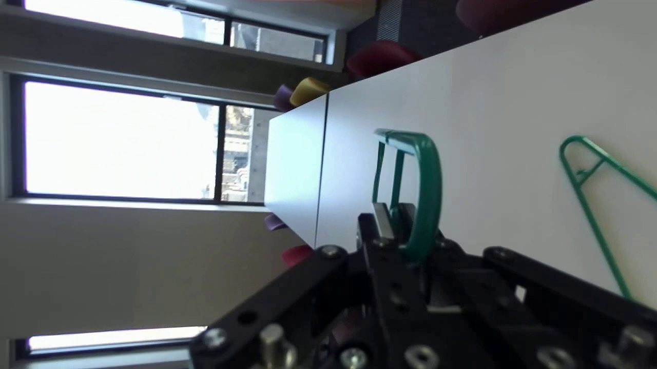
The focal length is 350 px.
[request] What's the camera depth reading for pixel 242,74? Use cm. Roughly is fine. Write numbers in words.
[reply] Three hundred eight centimetres.
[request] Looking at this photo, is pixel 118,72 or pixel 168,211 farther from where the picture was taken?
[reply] Pixel 168,211.
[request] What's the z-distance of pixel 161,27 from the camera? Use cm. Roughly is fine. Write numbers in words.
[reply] Three hundred sixteen centimetres.
